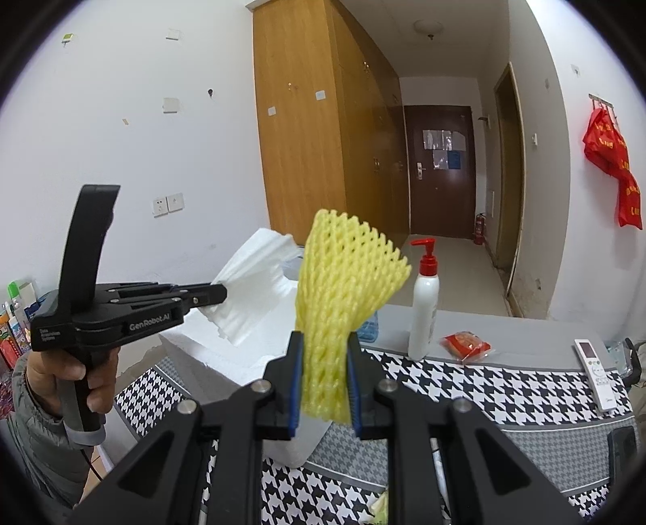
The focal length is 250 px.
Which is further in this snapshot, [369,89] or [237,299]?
[369,89]

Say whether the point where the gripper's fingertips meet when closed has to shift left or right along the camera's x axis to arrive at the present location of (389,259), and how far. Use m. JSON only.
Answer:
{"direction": "right", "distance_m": 0.035}

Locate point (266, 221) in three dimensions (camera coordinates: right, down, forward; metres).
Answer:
(-0.403, -0.378, 1.700)

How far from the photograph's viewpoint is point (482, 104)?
7.572 feet

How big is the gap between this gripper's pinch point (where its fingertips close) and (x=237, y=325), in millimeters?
144

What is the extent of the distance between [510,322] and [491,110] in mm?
3013

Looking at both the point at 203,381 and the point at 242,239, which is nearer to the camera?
the point at 203,381

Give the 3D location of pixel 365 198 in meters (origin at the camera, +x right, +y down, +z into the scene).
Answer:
(0.303, -0.554, 1.725)

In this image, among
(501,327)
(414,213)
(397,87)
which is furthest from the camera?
(414,213)

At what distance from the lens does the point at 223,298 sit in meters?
0.22

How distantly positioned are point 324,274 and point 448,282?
94.11 inches

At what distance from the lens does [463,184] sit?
10.094 ft

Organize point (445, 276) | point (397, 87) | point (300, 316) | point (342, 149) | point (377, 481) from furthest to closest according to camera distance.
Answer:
point (397, 87) → point (445, 276) → point (342, 149) → point (377, 481) → point (300, 316)

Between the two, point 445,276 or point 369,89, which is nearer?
point 369,89

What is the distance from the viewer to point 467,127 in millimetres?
2680

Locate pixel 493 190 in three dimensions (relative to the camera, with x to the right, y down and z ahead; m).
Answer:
(2.144, -1.064, 2.448)

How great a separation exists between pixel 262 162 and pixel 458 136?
2981 millimetres

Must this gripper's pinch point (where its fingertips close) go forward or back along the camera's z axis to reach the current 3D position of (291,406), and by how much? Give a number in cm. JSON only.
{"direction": "back", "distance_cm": 6.0}

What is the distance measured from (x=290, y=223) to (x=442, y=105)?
122.38 inches

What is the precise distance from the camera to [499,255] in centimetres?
227.5

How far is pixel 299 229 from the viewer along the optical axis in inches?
64.82

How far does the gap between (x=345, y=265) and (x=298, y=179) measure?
1503 mm

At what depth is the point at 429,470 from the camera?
0.04m

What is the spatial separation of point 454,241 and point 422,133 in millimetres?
1703

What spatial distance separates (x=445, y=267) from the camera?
2.52 m

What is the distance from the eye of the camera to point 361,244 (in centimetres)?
13.4

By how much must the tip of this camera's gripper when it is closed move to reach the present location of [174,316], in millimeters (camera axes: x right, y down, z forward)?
(-108, -7, 24)
